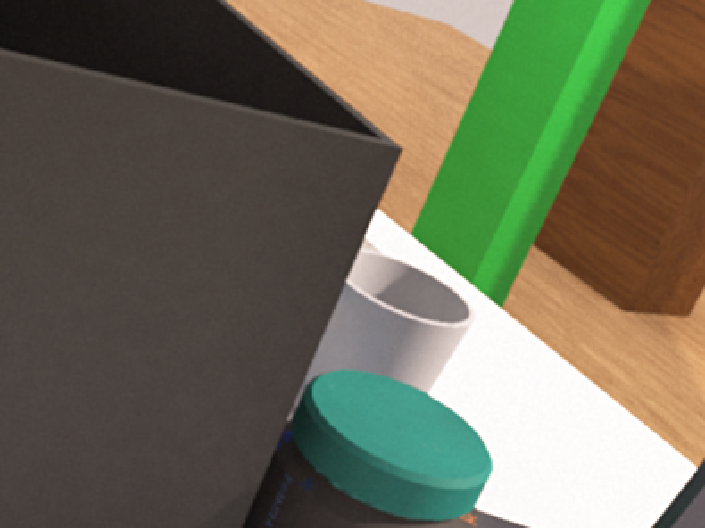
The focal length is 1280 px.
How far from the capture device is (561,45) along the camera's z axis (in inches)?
82.80

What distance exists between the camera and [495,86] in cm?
220.5

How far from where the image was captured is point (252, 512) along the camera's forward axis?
1.269 feet

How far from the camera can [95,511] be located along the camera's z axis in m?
0.337

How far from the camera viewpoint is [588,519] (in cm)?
69.1

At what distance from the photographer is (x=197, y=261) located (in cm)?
31.4

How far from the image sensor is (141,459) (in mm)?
336

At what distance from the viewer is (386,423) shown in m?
0.381

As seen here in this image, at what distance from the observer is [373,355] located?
580 millimetres
